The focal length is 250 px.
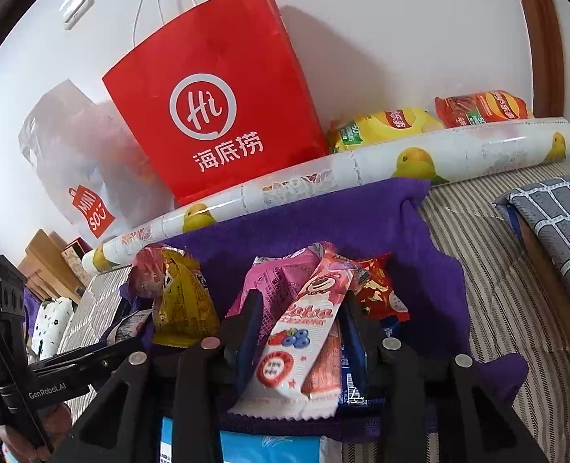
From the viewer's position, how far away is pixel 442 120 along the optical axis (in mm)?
282

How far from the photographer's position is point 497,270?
147 mm

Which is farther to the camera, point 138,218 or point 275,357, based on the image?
point 138,218

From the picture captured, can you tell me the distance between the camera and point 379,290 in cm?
15.9

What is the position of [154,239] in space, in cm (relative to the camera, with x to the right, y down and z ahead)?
(-17.8, 1.0, 30.2)

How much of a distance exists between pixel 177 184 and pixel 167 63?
0.564ft

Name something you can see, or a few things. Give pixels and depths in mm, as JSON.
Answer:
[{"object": "pink berry bar", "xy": [299, 330], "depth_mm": 94}, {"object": "purple towel", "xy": [376, 218], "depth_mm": 212}]

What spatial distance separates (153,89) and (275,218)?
0.702ft

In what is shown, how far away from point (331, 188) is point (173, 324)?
0.192 metres

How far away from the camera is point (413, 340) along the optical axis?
13.1 centimetres

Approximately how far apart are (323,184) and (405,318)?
14.9cm

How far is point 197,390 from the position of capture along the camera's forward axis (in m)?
0.054

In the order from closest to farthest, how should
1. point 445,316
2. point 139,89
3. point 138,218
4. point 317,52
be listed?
point 445,316 → point 139,89 → point 317,52 → point 138,218

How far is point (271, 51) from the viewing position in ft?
0.656

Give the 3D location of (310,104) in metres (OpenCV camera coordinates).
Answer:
(0.028, -0.146, 0.257)

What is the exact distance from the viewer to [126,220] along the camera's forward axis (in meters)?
0.332

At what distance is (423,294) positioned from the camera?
143 millimetres

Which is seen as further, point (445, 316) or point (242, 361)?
point (445, 316)
